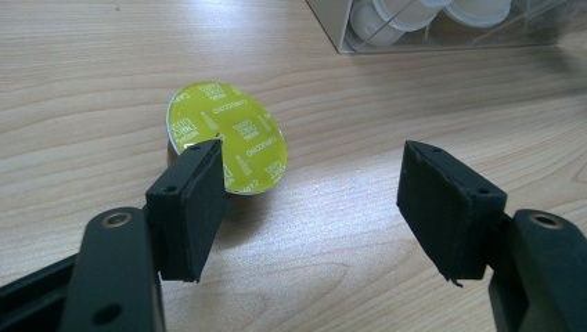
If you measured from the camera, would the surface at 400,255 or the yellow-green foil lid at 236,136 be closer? The yellow-green foil lid at 236,136
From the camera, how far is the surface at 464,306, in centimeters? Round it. Roughly 14cm
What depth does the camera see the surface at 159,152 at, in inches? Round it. Roughly 6in
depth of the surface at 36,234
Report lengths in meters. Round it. Roughly 0.12m
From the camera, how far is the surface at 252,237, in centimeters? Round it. Roughly 14cm
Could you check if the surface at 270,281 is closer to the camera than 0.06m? No
